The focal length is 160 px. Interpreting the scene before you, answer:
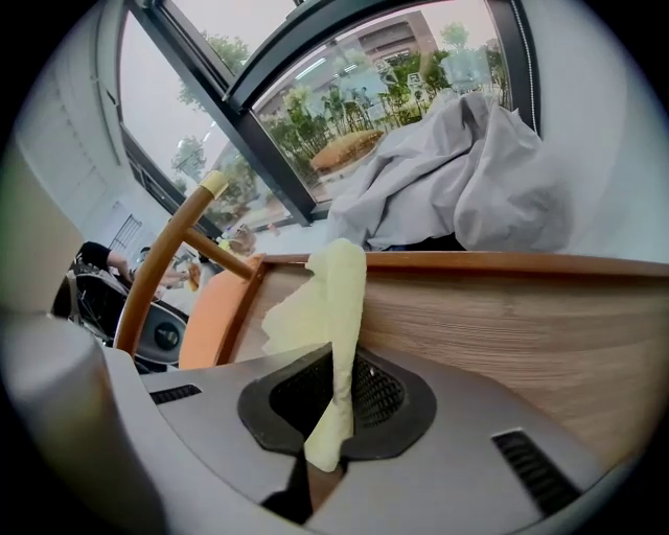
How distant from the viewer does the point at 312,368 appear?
0.07 metres

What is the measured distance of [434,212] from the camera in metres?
0.25

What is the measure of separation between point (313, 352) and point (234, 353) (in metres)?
0.15

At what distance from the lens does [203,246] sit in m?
0.15

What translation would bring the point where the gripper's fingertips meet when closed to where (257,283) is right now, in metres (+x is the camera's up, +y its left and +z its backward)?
(0.029, 0.108, -0.093)

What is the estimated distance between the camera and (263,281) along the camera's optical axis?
7.91 inches

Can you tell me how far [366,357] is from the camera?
0.08 meters

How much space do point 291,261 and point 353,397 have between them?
0.478 feet

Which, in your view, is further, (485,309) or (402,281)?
(402,281)

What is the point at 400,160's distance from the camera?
0.35m

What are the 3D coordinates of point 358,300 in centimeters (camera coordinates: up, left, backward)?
(-1.9, -0.9, -8.9)

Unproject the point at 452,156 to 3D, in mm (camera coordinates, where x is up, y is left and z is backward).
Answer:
(225, -225, -243)

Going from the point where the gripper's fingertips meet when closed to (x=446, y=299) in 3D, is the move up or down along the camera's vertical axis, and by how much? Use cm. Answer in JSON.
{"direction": "up", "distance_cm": 3.2}

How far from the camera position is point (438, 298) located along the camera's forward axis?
3.67 inches

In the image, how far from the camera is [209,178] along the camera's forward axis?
0.15 m

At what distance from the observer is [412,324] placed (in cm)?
9.4

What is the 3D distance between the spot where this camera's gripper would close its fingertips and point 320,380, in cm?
3.0

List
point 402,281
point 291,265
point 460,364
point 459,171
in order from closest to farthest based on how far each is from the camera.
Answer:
point 460,364
point 402,281
point 291,265
point 459,171

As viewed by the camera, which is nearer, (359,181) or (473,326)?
(473,326)

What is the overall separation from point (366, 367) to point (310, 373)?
31mm

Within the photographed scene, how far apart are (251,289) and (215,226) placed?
213.1 cm

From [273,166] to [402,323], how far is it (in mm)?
766

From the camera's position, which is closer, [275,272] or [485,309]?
[485,309]

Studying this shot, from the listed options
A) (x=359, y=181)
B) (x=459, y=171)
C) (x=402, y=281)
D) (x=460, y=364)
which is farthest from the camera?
(x=359, y=181)

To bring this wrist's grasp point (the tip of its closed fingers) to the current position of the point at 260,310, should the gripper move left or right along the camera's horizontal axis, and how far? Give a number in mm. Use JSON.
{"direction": "left", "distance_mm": 91}

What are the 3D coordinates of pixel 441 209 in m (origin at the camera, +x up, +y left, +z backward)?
(0.101, -0.178, -0.244)

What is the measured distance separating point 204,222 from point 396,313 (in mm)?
2326
